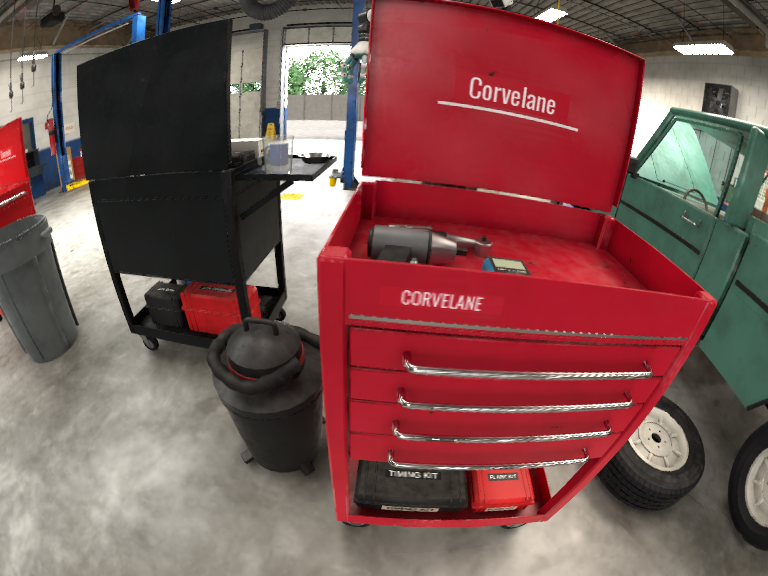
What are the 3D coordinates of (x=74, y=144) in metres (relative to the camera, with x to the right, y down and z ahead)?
(-8.561, -3.969, 5.942)

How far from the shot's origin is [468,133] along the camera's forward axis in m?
0.750

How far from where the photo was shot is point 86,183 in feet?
17.850

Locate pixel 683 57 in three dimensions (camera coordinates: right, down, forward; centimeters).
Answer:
(663.1, -510.4, 407.5)

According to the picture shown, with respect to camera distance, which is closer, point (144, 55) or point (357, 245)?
point (357, 245)

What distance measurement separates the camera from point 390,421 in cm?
58.5

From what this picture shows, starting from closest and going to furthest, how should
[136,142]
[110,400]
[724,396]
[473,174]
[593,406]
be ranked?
[593,406] → [473,174] → [136,142] → [110,400] → [724,396]

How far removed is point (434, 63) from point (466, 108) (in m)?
0.135

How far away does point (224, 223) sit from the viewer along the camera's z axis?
3.832ft

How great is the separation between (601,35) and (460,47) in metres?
10.632

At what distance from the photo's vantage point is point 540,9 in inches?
236.38

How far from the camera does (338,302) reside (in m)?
0.455

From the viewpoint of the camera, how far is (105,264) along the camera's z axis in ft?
7.947

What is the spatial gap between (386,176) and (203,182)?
731 millimetres

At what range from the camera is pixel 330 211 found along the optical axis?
3.810 metres

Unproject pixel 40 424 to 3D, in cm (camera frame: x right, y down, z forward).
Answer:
(-177.7, 70.6, 99.0)

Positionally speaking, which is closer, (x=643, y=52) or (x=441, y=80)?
(x=441, y=80)

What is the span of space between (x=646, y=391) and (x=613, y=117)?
688 millimetres

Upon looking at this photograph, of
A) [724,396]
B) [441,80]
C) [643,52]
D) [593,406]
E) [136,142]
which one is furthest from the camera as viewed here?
[643,52]

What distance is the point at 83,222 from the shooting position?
3.369m

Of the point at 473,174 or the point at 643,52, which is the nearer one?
the point at 473,174

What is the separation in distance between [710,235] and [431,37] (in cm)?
186.1

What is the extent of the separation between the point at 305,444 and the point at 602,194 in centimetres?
125.6
